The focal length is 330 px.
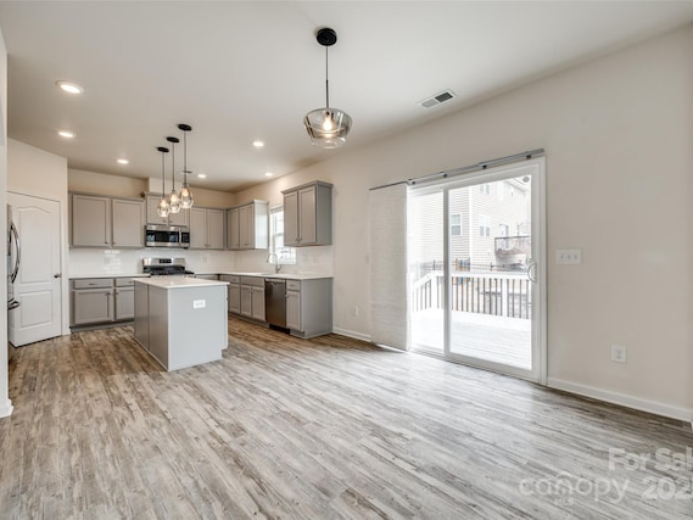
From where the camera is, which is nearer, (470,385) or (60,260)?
(470,385)

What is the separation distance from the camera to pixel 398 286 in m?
4.13

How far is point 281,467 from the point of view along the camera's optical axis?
187 cm

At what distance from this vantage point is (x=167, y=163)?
5439mm

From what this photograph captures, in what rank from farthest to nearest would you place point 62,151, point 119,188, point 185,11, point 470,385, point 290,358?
point 119,188 → point 62,151 → point 290,358 → point 470,385 → point 185,11

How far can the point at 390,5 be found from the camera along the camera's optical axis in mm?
2124

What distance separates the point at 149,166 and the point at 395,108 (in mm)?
4401

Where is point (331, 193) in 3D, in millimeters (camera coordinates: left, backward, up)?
(235, -5160, 1054)

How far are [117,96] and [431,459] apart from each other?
4169 mm

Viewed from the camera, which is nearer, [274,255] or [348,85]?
[348,85]

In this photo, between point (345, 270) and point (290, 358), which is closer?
point (290, 358)

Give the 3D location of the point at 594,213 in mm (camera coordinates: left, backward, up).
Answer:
(-2039, -2697, 378)

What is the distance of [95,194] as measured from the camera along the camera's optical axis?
5610 mm

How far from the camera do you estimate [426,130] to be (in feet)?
12.7

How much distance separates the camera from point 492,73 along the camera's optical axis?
2873mm

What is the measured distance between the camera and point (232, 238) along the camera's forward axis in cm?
724

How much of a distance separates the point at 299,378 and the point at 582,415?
7.73ft

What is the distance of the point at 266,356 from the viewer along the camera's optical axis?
156 inches

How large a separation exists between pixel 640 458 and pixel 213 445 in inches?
102

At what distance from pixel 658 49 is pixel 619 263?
1597 millimetres

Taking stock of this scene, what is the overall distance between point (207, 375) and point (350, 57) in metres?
3.23

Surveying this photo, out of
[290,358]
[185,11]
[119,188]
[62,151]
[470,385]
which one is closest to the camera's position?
[185,11]

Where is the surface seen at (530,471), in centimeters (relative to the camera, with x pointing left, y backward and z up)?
(-102, -181, -117)
